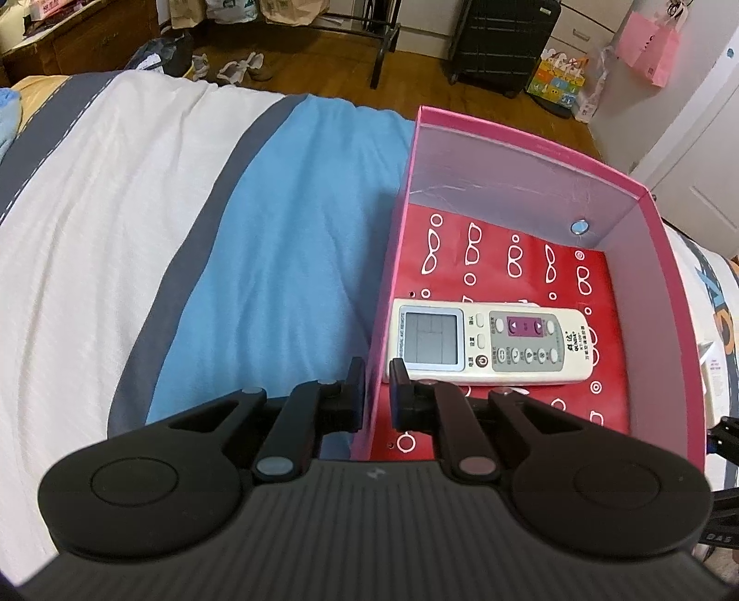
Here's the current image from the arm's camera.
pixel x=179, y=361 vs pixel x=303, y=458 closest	pixel x=303, y=458
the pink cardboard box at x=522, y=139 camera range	21 cm
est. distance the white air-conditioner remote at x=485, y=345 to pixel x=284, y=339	13 cm
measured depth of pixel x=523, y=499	5 cm
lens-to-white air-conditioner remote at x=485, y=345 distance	21 cm
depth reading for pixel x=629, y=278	23 cm
